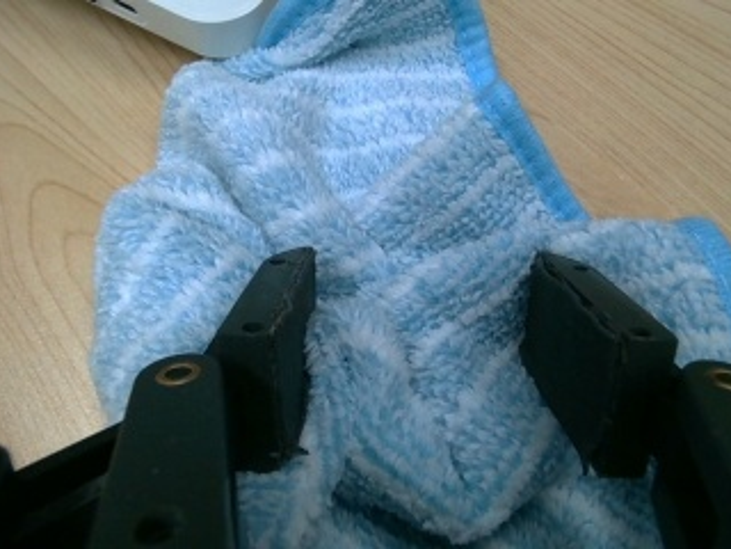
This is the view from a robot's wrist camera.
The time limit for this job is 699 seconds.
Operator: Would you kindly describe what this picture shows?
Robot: Two black gripper fingers are positioned over a crumpled, fluffy light blue and white striped cloth on a wood-grain surface, with part of a white object at the top left.
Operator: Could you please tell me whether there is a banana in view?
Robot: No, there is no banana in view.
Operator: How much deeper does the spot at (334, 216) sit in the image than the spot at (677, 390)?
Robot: about 4.6 centimetres
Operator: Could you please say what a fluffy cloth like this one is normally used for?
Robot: Wiping or drying things
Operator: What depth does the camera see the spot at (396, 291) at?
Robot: about 9.9 centimetres
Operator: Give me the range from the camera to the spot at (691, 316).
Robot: about 8.8 centimetres
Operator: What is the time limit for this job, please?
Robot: 699 seconds
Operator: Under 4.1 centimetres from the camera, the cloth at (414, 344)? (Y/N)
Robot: N
